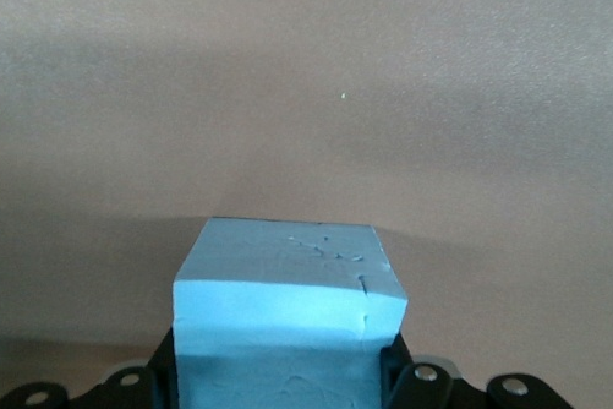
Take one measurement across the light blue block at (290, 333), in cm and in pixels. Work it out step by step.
True size: about 5.7 cm
Endpoints: (174, 333), (395, 333)
Apparent size = 395 - 174 = 221 px
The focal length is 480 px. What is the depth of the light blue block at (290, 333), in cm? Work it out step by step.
Depth = focal length * true size / apparent size = 480 * 5.7 / 221 = 12.4 cm
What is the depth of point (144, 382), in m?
0.111
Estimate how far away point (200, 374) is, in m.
0.121
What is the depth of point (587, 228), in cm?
18.4
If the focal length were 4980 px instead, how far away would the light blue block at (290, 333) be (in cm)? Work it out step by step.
Depth = focal length * true size / apparent size = 4980 * 5.7 / 221 = 128.4 cm
